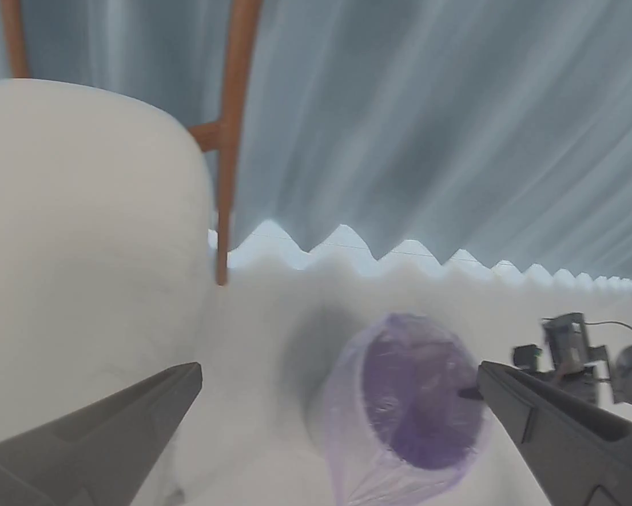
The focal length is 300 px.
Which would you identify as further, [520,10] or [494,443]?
[494,443]

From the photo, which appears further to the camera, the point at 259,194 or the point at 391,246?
the point at 391,246

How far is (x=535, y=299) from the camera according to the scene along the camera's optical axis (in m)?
0.890

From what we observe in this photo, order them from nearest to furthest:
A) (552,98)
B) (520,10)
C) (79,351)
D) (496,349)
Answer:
(79,351), (520,10), (552,98), (496,349)

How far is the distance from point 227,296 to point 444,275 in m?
0.595

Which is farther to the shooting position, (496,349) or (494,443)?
(496,349)

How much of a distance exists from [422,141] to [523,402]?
1.738ft

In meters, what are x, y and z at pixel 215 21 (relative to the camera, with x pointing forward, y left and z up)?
(0.328, 0.144, 0.316)

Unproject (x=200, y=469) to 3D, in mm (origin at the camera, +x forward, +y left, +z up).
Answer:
(422, 194, -362)

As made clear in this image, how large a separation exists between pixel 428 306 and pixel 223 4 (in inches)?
30.29

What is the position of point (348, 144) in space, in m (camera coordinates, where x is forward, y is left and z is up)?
(0.441, -0.050, 0.169)

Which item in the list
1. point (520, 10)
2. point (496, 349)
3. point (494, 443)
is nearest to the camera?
point (520, 10)

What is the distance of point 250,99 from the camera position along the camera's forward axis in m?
0.351

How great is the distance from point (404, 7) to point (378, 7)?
3.9 centimetres

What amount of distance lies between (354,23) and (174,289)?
1.330ft

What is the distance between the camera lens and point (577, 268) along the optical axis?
0.941 meters

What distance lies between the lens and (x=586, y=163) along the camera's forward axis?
51.2 cm

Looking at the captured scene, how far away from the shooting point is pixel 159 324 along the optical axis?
136 millimetres

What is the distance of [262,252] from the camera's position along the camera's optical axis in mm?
688

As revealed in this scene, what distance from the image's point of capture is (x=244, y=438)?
0.473 metres

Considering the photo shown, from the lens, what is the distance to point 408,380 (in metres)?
0.436

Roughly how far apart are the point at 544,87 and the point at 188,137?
604mm

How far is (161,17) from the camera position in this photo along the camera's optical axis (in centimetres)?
28.3
